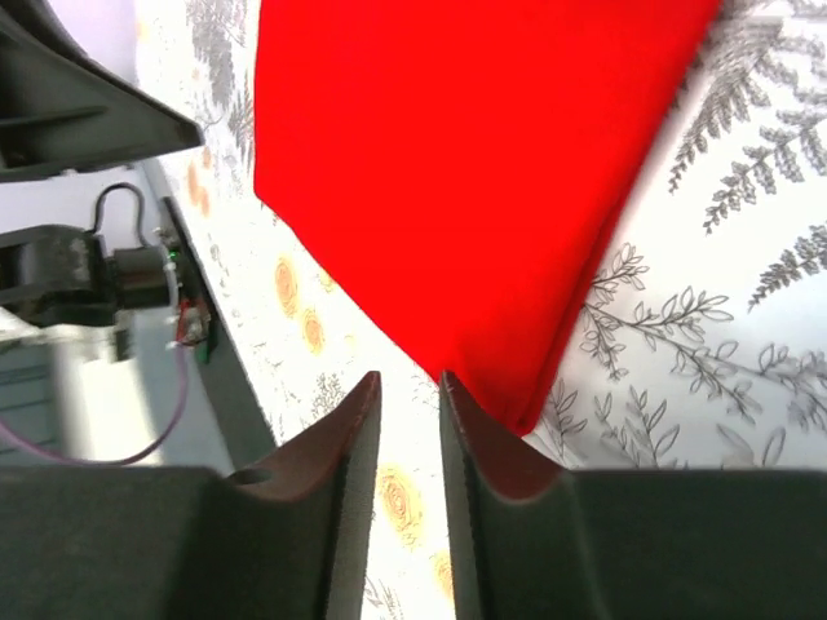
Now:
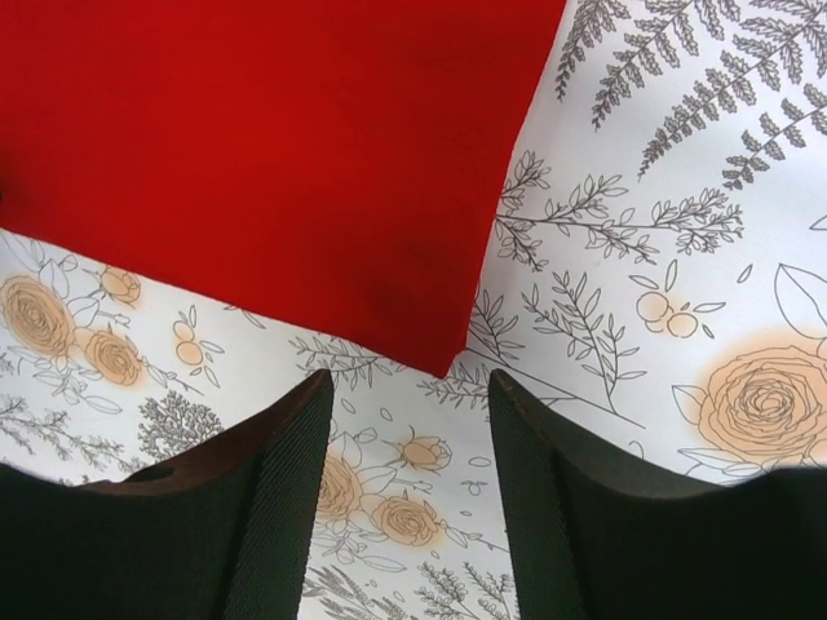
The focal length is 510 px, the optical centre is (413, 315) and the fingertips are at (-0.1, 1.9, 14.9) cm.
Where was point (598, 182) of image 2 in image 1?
[699, 298]
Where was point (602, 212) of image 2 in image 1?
[698, 335]
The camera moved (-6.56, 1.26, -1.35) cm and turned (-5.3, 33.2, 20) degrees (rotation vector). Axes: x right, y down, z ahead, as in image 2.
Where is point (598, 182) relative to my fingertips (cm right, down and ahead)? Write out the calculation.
Same point in image 1: (699, 298)
Lens distortion: small
Without the rotation = (699, 298) rotated by (5.3, -33.2, -20) degrees = (357, 217)
Disparity in x = 357 - 598 = -241 px
Pixels from centre = 357 - 413 = -56 px
Depth = (focal length · move right - pixels from centre · move ahead) / disparity = (510 · (-6.56) - (-56) · (-1.35)) / (-241) = (-3345.6 - 75.6) / (-241) = -3421.2 / (-241) = 14.2 cm
Right of the camera = (x - centre x) · depth / focal length = (598 - 413) · 14.2 / 510 = 5.2 cm
Down from the camera = (y - centre y) · depth / focal length = (182 - 315) · 14.2 / 510 = -3.7 cm
From the fingertips = (right, down, depth) - fingertips = (5.2, -3.7, 14.2) - (-0.1, 1.9, 14.9) = (5.3, -5.6, -0.7) cm
Would the fingertips close on that exact spot? no
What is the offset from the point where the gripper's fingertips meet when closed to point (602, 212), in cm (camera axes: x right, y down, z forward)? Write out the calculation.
Same point in image 1: (698, 335)
Lens distortion: small
Without the rotation = (698, 335) rotated by (5.3, -33.2, -20) degrees = (366, 249)
Disparity in x = 366 - 602 = -236 px
Pixels from centre = 366 - 413 = -47 px
Depth = (focal length · move right - pixels from centre · move ahead) / disparity = (510 · (-6.56) - (-47) · (-1.35)) / (-236) = (-3345.6 - 63.45) / (-236) = -3409.05 / (-236) = 14.4 cm
Right of the camera = (x - centre x) · depth / focal length = (602 - 413) · 14.4 / 510 = 5.3 cm
Down from the camera = (y - centre y) · depth / focal length = (212 - 315) · 14.4 / 510 = -2.9 cm
From the fingertips = (right, down, depth) - fingertips = (5.3, -2.9, 14.4) - (-0.1, 1.9, 14.9) = (5.4, -4.8, -0.5) cm
Would the fingertips close on that exact spot? no
